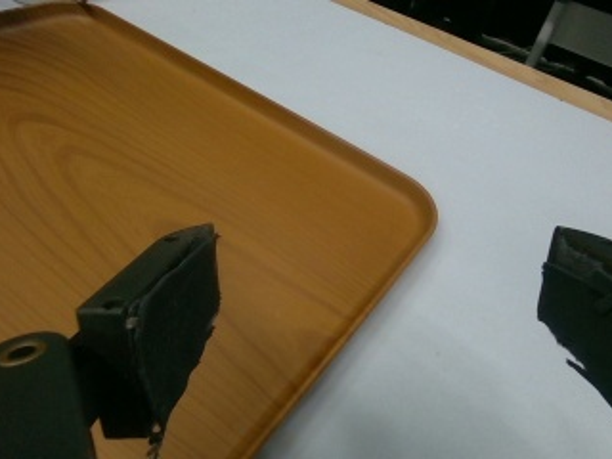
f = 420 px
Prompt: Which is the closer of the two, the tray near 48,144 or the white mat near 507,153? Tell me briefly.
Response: The tray is in front.

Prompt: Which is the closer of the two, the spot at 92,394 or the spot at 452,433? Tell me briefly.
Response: The spot at 92,394 is in front.

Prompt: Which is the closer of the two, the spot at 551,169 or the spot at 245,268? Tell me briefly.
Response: The spot at 245,268 is in front.

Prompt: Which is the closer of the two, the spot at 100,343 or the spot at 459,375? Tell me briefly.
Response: The spot at 100,343 is in front.

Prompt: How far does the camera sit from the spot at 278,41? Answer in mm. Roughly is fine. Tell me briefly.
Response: About 396 millimetres from the camera.

